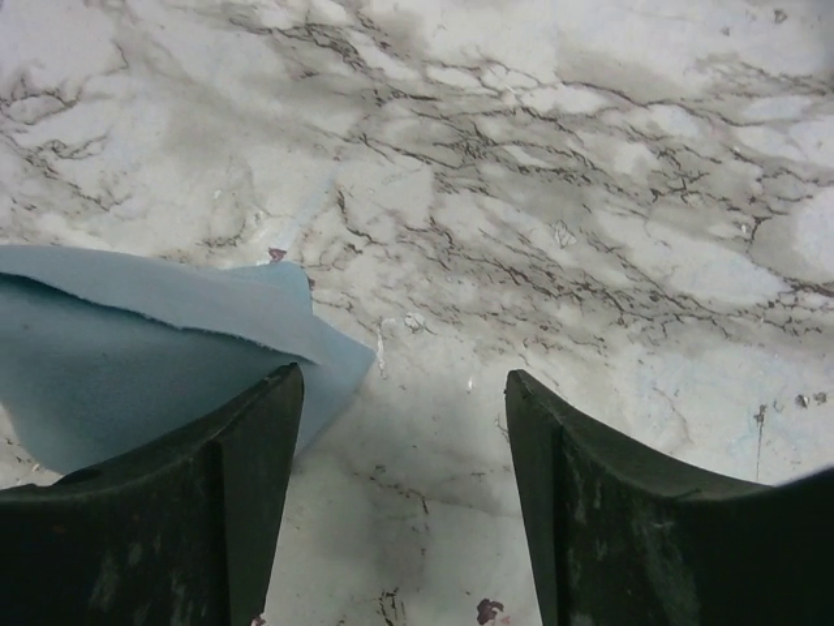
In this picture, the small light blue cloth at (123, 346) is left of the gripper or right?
Left
